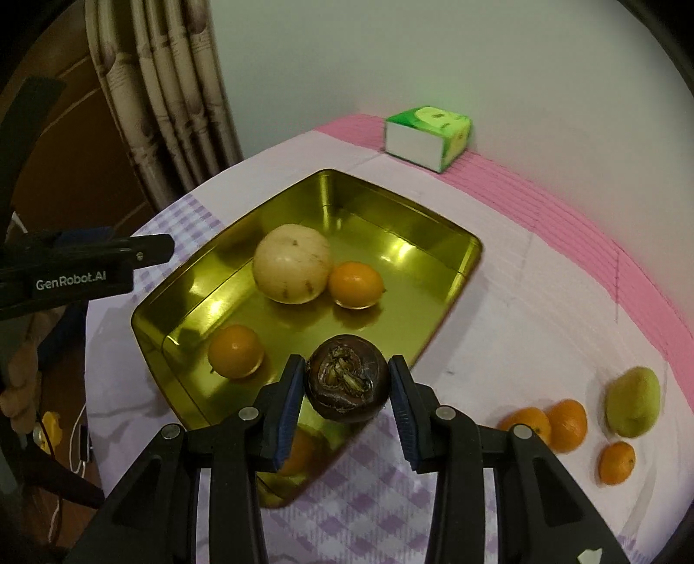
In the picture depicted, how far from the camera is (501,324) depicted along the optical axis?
203 mm

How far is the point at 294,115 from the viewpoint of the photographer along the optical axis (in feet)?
2.059

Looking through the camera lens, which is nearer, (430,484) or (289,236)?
(430,484)

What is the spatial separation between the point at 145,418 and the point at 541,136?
1.960 ft

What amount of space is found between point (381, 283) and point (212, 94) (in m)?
1.045

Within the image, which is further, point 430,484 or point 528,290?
point 528,290

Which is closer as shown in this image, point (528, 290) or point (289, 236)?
point (289, 236)

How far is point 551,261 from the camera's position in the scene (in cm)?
24.2

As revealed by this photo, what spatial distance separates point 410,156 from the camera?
345mm

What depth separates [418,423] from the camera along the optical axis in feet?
0.244

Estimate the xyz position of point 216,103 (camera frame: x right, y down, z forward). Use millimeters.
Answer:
(-493, -730, 749)

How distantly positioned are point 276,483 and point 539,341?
24.0cm

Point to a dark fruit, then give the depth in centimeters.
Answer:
(345, 384), 10.2 centimeters

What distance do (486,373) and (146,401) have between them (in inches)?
11.12

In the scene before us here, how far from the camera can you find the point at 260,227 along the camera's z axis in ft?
0.775

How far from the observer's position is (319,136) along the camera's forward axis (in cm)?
41.5

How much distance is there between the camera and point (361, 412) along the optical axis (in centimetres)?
10.1

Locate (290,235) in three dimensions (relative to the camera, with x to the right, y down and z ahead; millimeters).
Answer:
(-41, -44, 197)
